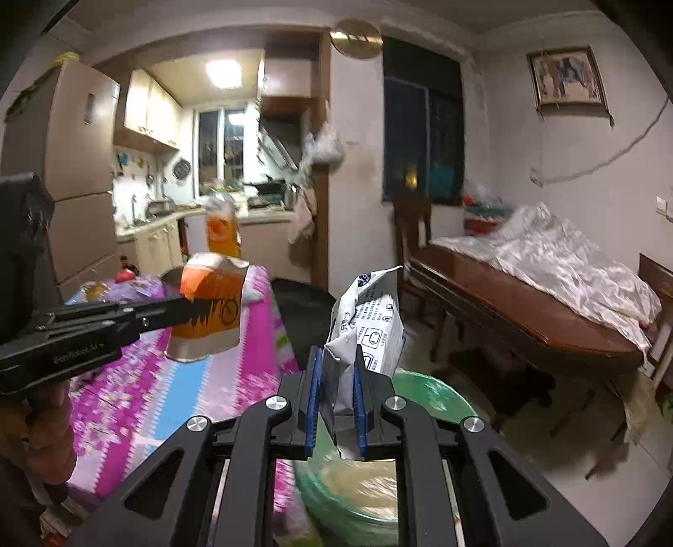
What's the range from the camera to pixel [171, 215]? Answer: 2.36 m
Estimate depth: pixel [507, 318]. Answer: 0.49 m
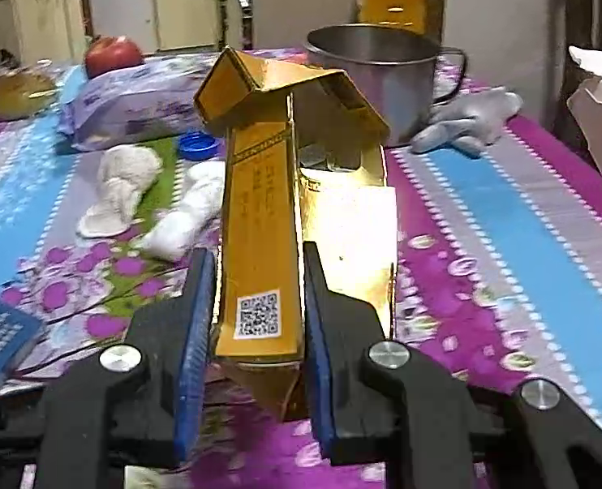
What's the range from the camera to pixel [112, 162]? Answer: 0.36 m
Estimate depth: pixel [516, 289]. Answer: 0.31 m
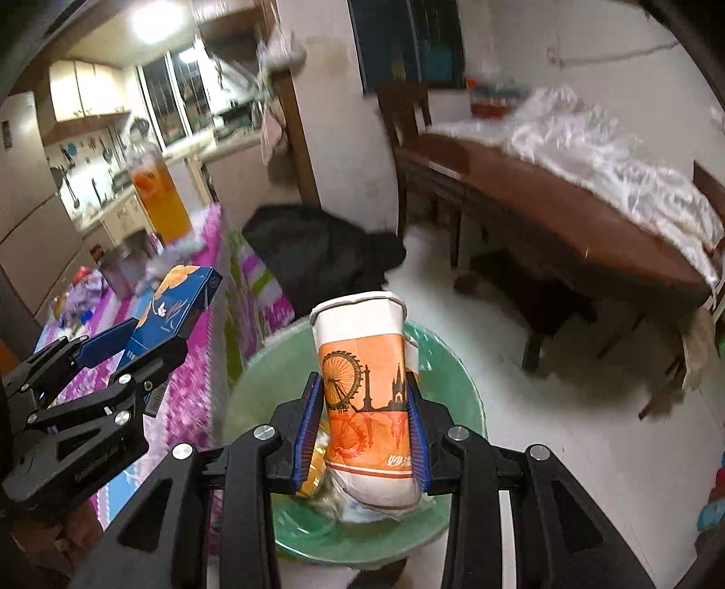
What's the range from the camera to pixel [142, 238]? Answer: 0.41 m
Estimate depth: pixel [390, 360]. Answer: 0.10 m
